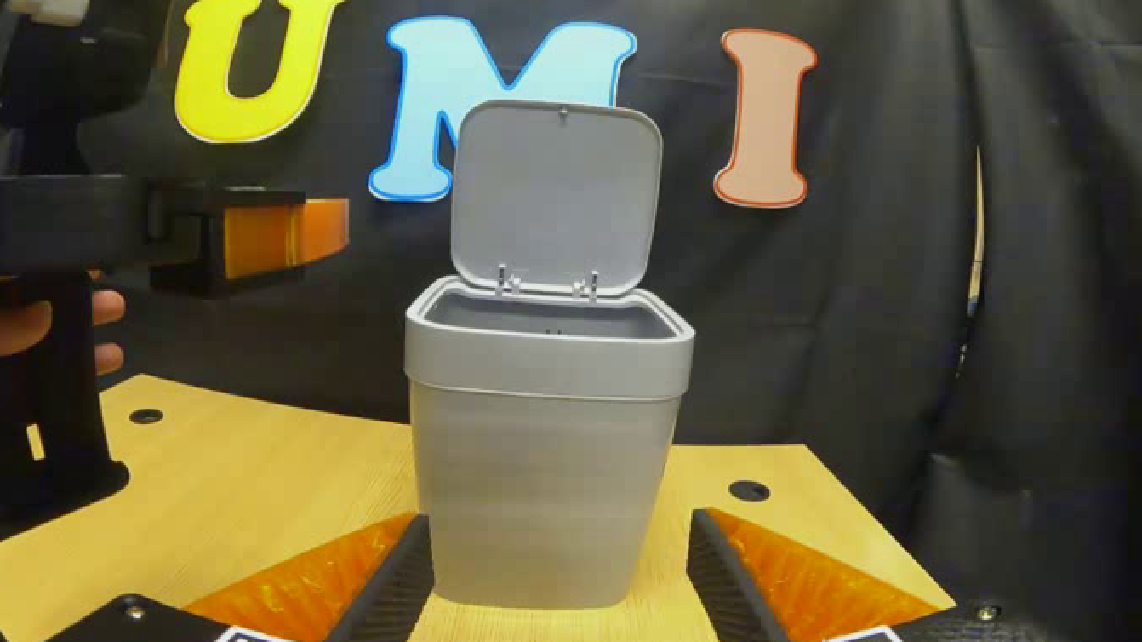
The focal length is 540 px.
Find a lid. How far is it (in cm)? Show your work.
Position in the image: (560, 159)
Endpoints: (453, 188), (655, 207)
Apparent size = √((655 - 453)² + (207 - 188)²) = 203 px
Actual size ≈ 19.0 cm
Distance = focal length · actual size / apparent size = 540 · 19.0 / 203 = 50.5 cm
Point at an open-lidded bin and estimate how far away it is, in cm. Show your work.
Position in the image: (545, 346)
Endpoints: (405, 354), (690, 354)
Apparent size = 690 - 405 = 285 px
Actual size ≈ 18.0 cm
Distance = focal length · actual size / apparent size = 540 · 18.0 / 285 = 34.1 cm
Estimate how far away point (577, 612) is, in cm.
38.7
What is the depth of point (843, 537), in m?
0.48
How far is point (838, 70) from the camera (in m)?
0.70
